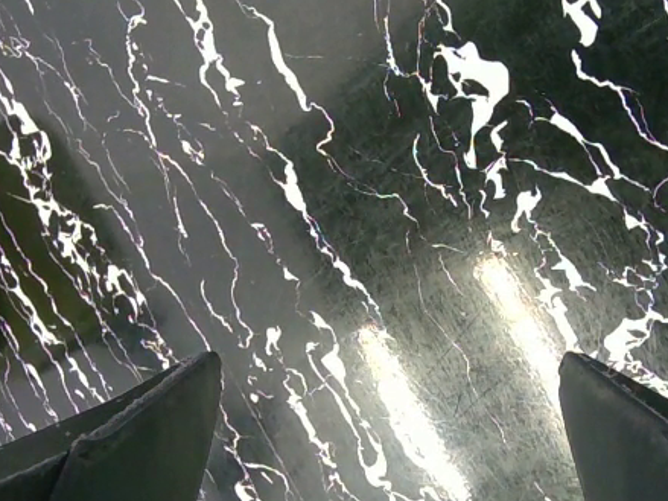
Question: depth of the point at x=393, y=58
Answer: 0.298 m from the camera.

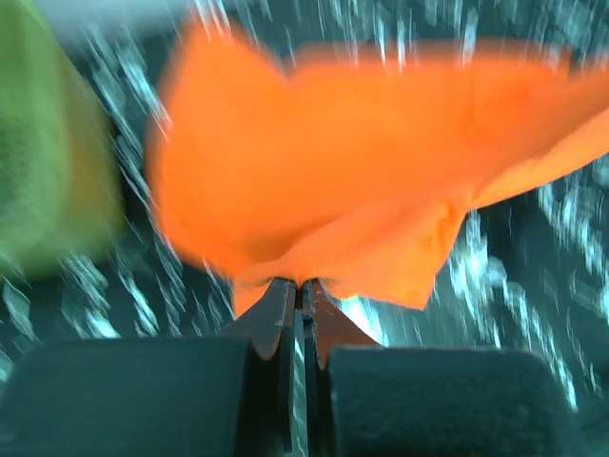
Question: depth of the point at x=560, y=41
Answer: 0.559 m from the camera.

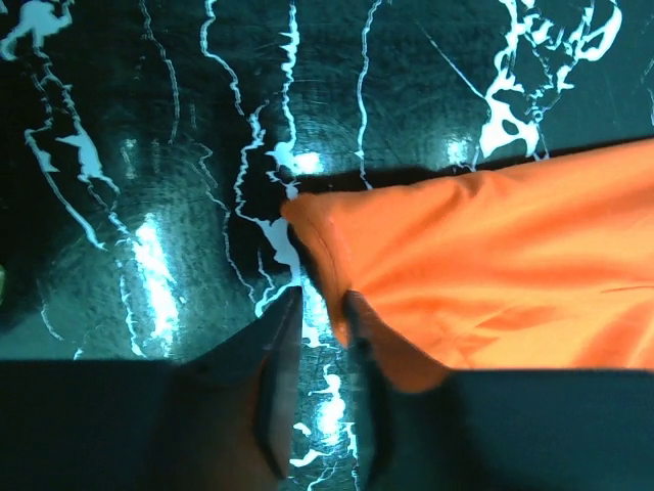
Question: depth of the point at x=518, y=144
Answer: 0.165 m from the camera.

